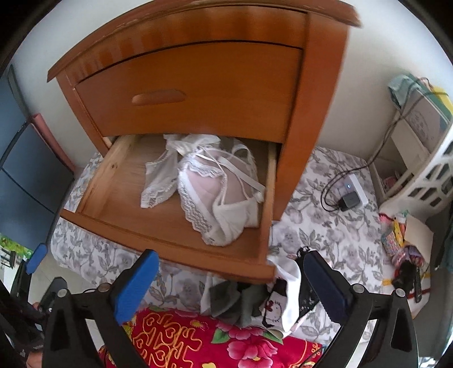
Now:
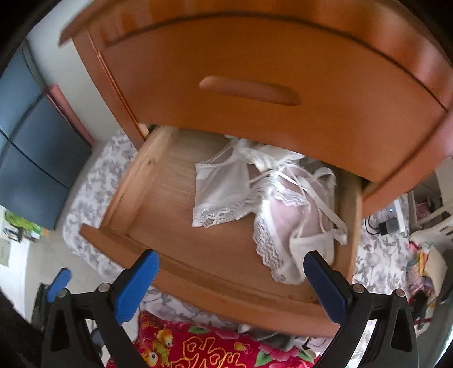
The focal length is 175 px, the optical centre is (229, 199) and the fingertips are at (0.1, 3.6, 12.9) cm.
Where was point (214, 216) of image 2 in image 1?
[154, 196]
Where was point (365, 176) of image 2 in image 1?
[265, 138]
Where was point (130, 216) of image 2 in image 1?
[99, 207]
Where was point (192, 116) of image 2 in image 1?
[133, 125]
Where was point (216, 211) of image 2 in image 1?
[155, 191]
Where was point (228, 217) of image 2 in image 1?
[165, 195]
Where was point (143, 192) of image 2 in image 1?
[108, 189]
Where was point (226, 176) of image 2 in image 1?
[164, 166]
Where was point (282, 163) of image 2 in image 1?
[199, 146]
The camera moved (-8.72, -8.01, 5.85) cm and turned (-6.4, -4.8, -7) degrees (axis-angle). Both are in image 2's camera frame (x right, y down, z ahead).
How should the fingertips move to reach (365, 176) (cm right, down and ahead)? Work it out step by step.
In image 1: (265, 138)
Lens distortion: too large to triangulate
Depth by eye ≈ 17.2 cm
Right of the camera ≈ 17.4 cm
Down from the camera ≈ -2.9 cm
From the fingertips = (right, down, depth) - fingertips = (17.4, -2.9, 17.2) - (0.1, 3.6, 12.9) = (17.3, -6.5, 4.3) cm
Is that point where the fingertips would close? no
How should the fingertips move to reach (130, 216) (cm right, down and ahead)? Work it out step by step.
In image 1: (99, 207)
Lens distortion: too large to triangulate
Depth by eye ≈ 26.7 cm
Right of the camera ≈ -17.3 cm
Down from the camera ≈ 2.9 cm
From the fingertips = (right, down, depth) - fingertips = (-17.3, 2.9, 26.7) - (0.1, 3.6, 12.9) = (-17.4, -0.7, 13.8) cm
Is that point where the fingertips would close? no
